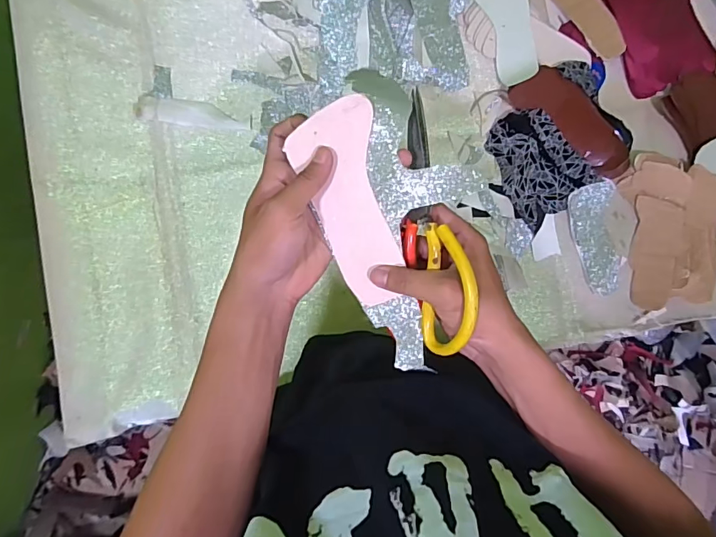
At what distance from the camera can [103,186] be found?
65.4cm

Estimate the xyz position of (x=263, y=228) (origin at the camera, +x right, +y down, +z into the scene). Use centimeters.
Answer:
(-6.5, -3.0, 33.8)

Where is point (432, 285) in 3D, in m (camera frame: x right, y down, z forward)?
(0.060, 0.012, 0.354)

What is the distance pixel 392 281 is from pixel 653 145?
1.779ft

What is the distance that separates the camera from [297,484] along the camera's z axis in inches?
13.32

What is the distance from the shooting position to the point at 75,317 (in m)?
0.66

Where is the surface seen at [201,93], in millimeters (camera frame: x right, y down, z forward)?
(-213, -245, 655)

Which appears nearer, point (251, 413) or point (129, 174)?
point (251, 413)

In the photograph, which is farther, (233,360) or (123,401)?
(123,401)

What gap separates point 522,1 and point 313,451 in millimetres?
637

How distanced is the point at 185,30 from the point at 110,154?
0.650 feet

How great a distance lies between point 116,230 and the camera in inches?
25.97

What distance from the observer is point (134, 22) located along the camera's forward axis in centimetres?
64.8

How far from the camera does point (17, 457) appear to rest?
4.040 ft

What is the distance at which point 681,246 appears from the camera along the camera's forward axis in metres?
0.63

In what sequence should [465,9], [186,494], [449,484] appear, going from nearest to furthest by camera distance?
[449,484], [186,494], [465,9]

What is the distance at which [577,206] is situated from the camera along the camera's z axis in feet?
2.12

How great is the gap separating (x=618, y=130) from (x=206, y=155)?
23.34 inches

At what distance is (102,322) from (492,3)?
69.3cm

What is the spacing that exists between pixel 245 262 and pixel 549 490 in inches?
10.29

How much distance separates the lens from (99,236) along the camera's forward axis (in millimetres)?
656

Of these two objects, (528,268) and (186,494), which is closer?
(186,494)

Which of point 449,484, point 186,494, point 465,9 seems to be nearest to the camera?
point 449,484
